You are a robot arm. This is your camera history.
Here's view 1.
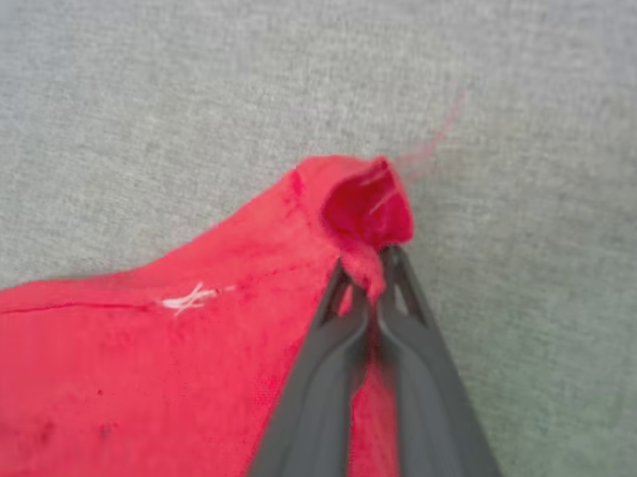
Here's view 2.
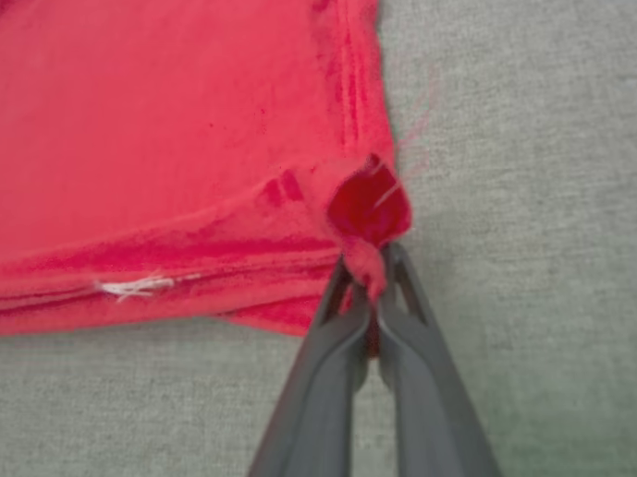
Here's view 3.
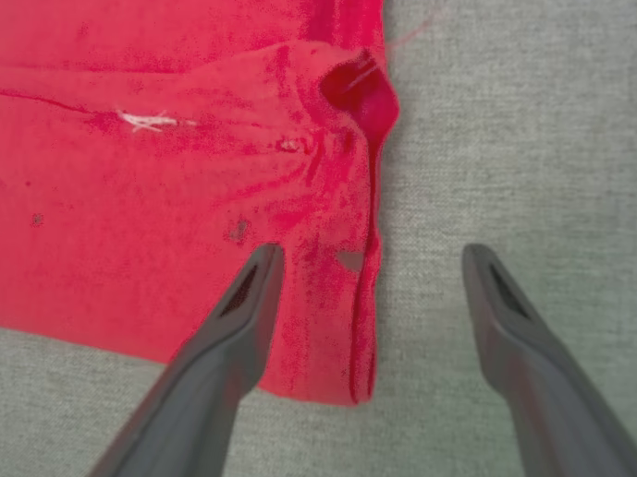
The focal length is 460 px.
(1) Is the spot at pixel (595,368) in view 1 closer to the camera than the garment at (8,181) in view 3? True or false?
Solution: true
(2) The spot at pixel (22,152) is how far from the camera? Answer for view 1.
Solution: approx. 17.5 cm
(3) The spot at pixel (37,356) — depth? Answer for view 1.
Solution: approx. 15.8 cm
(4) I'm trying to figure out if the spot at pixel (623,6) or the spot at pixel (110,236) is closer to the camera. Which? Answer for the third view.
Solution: the spot at pixel (623,6)
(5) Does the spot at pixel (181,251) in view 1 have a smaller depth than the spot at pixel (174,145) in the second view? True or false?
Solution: true
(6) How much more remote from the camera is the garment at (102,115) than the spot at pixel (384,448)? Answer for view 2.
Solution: approx. 8.5 cm
